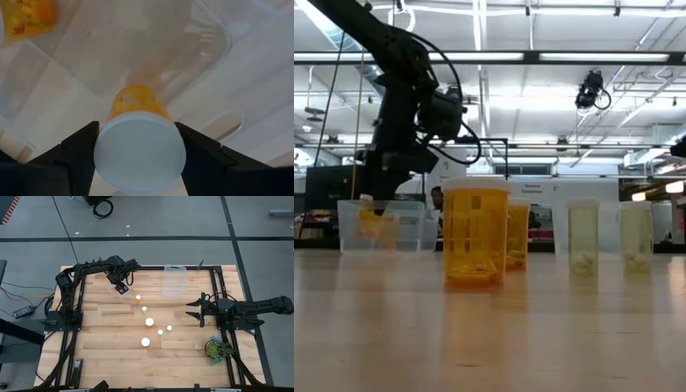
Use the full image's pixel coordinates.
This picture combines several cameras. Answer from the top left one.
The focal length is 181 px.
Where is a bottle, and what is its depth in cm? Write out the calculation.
Location: (139, 145)
Opposite edges: (104, 124), (185, 161)
Apparent size = sqrt((185 - 104)^2 + (161 - 124)^2) = 89 px
True size: about 4.1 cm
Depth = focal length * true size / apparent size = 181 * 4.1 / 89 = 8.3 cm
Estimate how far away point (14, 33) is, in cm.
10.6
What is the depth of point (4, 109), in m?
0.214
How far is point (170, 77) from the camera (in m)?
0.155
